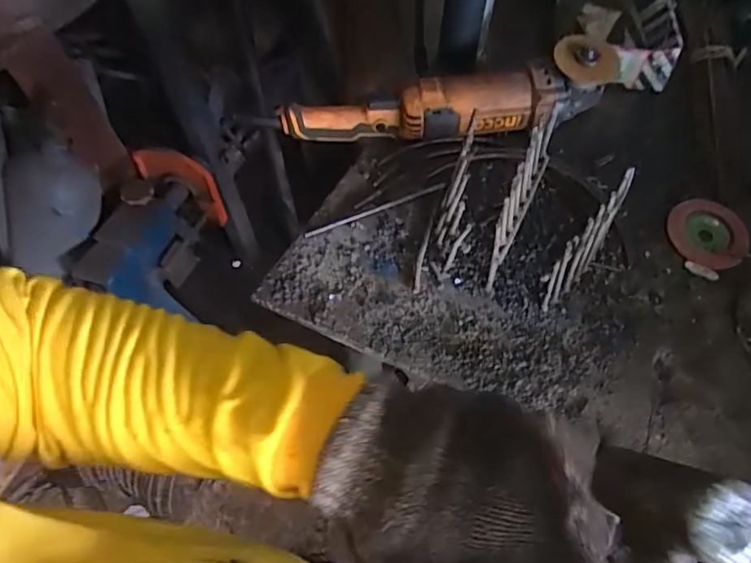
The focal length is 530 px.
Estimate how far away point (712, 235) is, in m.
0.602
